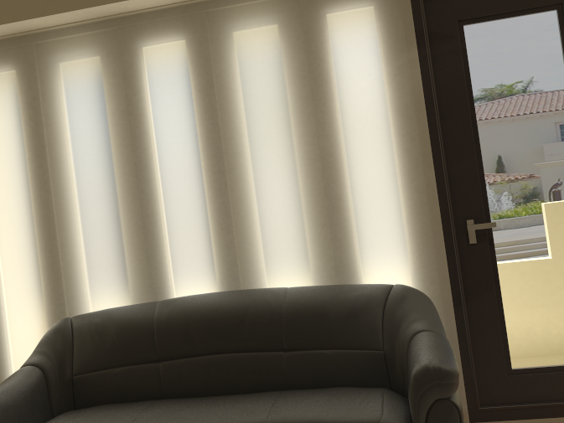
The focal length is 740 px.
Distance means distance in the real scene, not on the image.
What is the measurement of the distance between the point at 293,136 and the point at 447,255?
1073 mm

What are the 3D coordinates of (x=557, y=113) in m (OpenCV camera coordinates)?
(1.48, -0.53, 4.07)

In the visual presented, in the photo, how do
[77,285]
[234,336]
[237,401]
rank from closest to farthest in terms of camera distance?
[237,401]
[234,336]
[77,285]

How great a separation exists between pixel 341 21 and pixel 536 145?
1.26m

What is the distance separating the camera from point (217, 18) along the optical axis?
4.26 metres

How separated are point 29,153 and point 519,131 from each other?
2.86 metres

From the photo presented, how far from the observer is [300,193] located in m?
4.23

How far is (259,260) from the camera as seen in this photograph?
4.29 metres

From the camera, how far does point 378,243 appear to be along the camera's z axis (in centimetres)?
418

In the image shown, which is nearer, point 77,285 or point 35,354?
point 35,354

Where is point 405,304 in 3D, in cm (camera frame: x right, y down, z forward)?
(63, 47, 387)

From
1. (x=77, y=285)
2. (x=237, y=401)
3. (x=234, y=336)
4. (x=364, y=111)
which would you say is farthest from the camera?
(x=77, y=285)

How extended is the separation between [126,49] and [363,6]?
4.63 feet

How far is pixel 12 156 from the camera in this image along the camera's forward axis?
14.7 ft

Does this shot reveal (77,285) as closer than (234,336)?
No

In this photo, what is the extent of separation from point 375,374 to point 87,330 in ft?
5.18

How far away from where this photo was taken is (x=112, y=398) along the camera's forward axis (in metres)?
3.99

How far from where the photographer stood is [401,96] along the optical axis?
13.5 ft

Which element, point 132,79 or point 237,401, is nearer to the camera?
point 237,401

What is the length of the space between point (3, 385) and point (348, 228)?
1996 millimetres

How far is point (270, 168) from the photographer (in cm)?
425

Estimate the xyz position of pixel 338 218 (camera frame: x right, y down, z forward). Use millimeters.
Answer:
(314, 36, 4207)

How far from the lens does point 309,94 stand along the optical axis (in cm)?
419
